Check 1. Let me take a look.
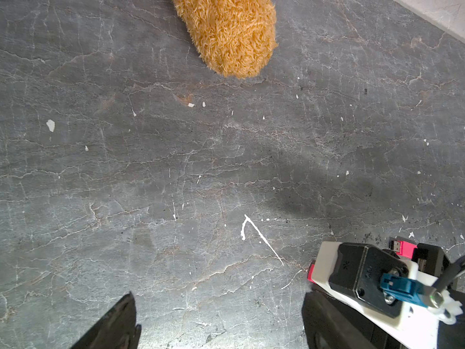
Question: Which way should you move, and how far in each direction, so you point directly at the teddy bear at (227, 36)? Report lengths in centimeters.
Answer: Just 0.5 centimeters to the right and 10.9 centimeters up.

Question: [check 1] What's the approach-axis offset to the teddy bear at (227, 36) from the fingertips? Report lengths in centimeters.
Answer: Estimated 14.8 centimeters.

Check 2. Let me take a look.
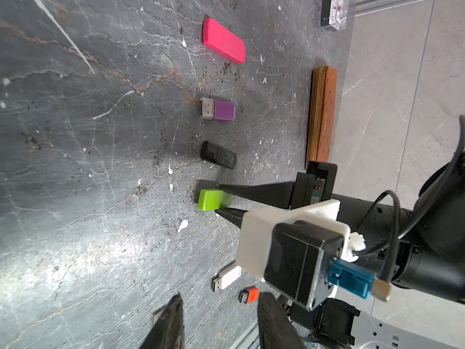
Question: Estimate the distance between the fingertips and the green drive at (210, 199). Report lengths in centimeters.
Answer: Distance is 12.1 centimeters.

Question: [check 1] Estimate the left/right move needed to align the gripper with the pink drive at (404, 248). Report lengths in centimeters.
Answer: 24.3 centimeters to the right, more or less.

